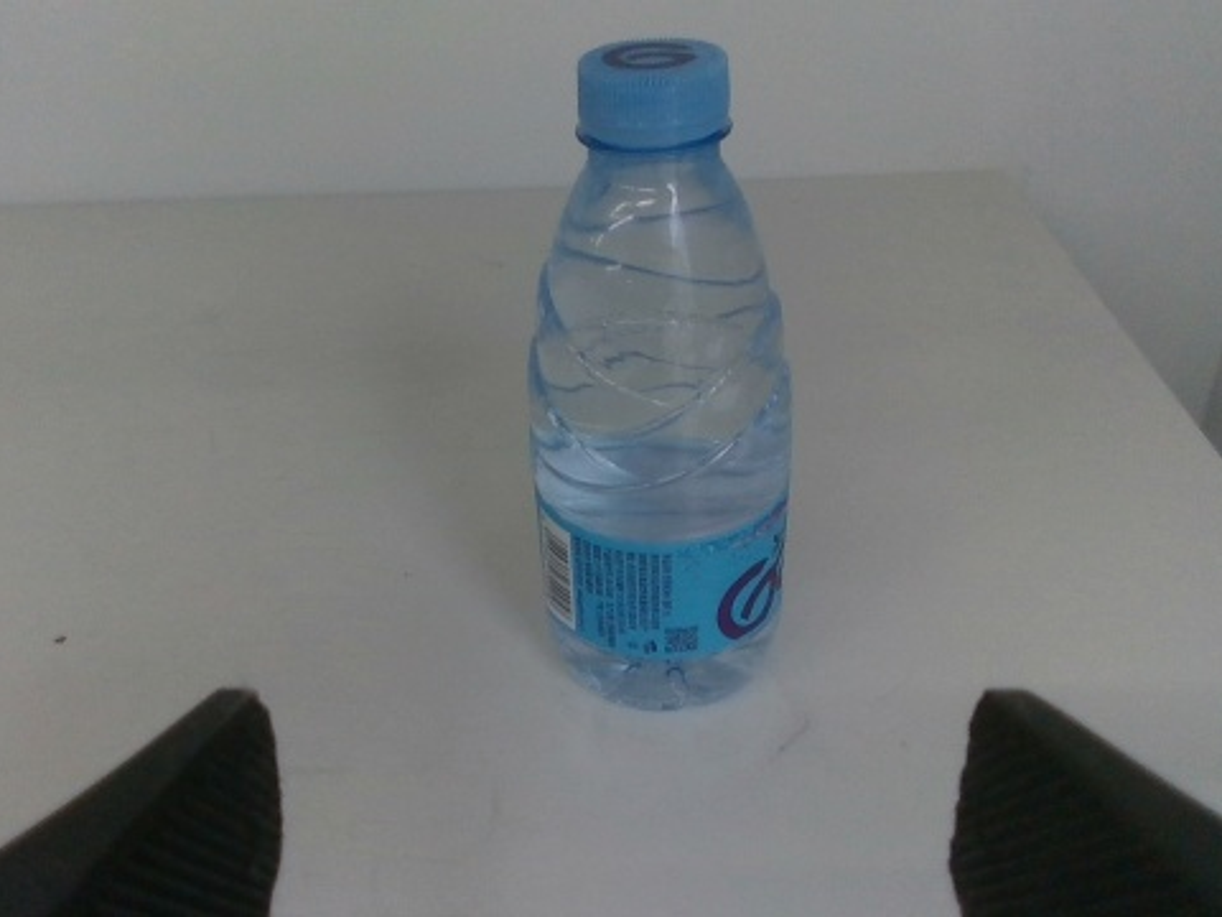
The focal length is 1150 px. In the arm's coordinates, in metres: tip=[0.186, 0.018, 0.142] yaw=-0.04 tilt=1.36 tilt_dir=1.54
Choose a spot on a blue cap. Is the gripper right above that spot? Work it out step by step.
Blue cap: at (653, 80)
Spot straight below the gripper: below the image
Offset right in the image ≈ 0.012 m
Offset up in the image ≈ 0.145 m
Image right, in the arm's axes = (cos(yaw), sin(yaw)) = (cos(-0.04), sin(-0.04)) = (0.999, -0.040)
Image up, in the arm's axes = (-sin(yaw), cos(yaw)) = (0.040, 0.999)
Move = offset right × image right + offset up × image up = 0.012 × (0.999, -0.040) + 0.145 × (0.040, 0.999) = (0.018, 0.144) m
Goal = tip + move = (0.186, 0.018) + (0.018, 0.144) = (0.204, 0.162) m
Length of the move = √(0.018² + 0.144²) = 0.145 m
Lined up (within 0.02 m)? 0.145 ≥ 0.02, so no
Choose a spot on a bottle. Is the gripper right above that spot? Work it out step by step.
Bottle: at (658, 380)
Spot straight below the gripper: below the image
Offset right in the image ≈ 0.012 m
Offset up in the image ≈ 0.139 m
Image right, in the arm's axes = (cos(yaw), sin(yaw)) = (cos(-0.04), sin(-0.04)) = (0.999, -0.040)
Image up, in the arm's axes = (-sin(yaw), cos(yaw)) = (0.040, 0.999)
Move = offset right × image right + offset up × image up = 0.012 × (0.999, -0.040) + 0.139 × (0.040, 0.999) = (0.018, 0.138) m
Goal = tip + move = (0.186, 0.018) + (0.018, 0.138) = (0.204, 0.156) m
Length of the move = √(0.018² + 0.138²) = 0.139 m
Lined up (within 0.02 m)? 0.139 ≥ 0.02, so no
